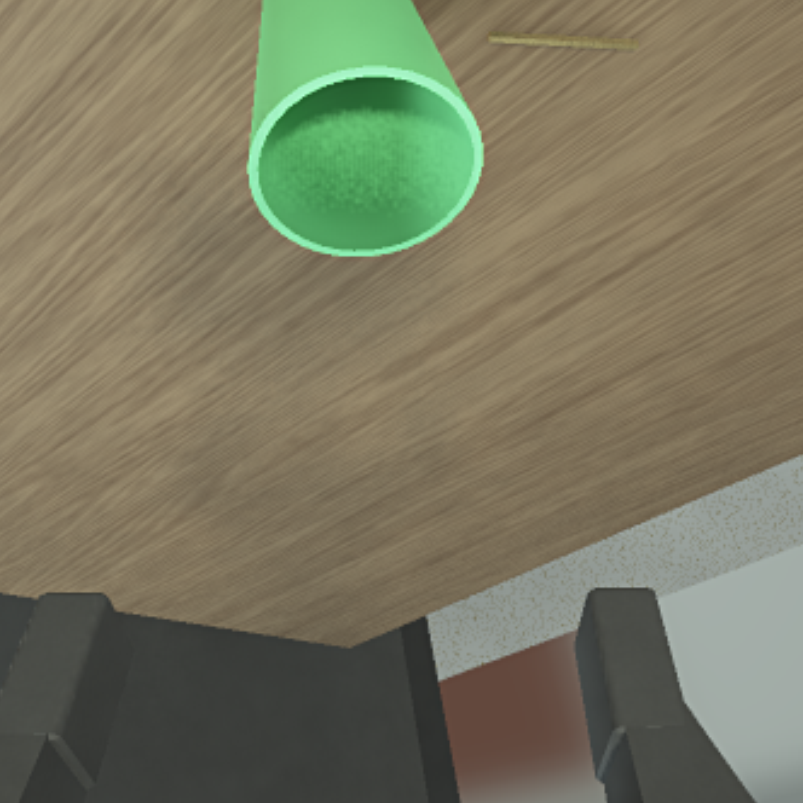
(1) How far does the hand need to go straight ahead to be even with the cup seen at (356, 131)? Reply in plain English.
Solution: For the fingertips to be even with the cup seen at (356, 131), the arm must advance 23.2cm.
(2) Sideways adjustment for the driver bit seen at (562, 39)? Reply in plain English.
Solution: The lateral shift required before the jaws line up with the driver bit seen at (562, 39) is 7.3cm right.
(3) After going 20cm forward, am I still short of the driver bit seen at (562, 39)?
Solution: Yep.
